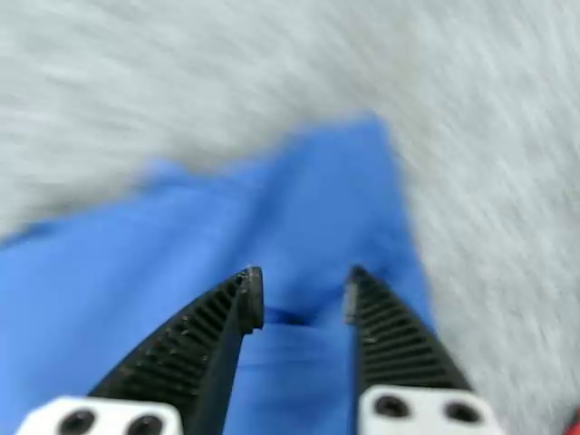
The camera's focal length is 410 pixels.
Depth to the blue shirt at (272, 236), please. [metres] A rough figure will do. 0.19
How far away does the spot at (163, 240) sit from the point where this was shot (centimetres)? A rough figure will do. 18
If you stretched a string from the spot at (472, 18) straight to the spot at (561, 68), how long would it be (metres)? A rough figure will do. 0.05
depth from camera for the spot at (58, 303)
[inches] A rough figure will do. 7
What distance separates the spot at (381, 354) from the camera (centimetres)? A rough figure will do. 9
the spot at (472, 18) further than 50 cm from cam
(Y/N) N.
